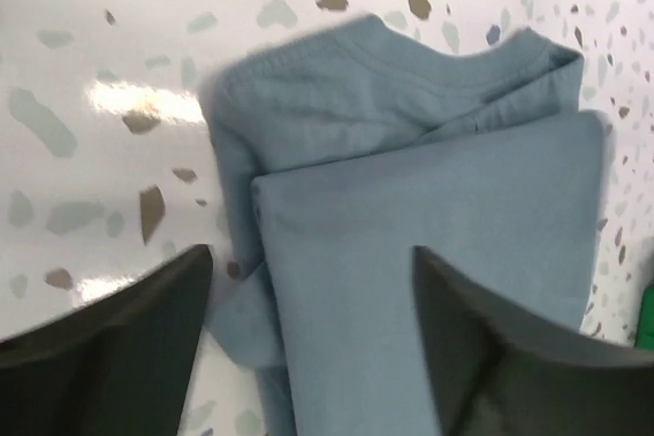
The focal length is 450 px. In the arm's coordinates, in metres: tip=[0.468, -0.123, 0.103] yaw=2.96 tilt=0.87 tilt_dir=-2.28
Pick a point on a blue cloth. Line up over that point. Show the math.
Blue cloth: at (355, 90)
Going straight down, the gripper lands at: (224, 210)
Gap right in the picture ≈ 0.075 m
Gap up in the picture ≈ 0.063 m
Picture right, in the arm's axes = (cos(yaw), sin(yaw)) = (cos(2.96), sin(2.96)) = (-0.984, 0.181)
Picture up, in the arm's axes = (-sin(yaw), cos(yaw)) = (-0.181, -0.984)
Move = gap right × picture right + gap up × picture up = 0.075 × (-0.984, 0.181) + 0.063 × (-0.181, -0.984) = (-0.085, -0.048) m
Goal = tip + move = (0.468, -0.123) + (-0.085, -0.048) = (0.383, -0.171) m
Length of the move = √((-0.085)² + (-0.048)²) = 0.098 m
Lined up before moving (within 0.02 m)? 0.098 ≥ 0.02, so no
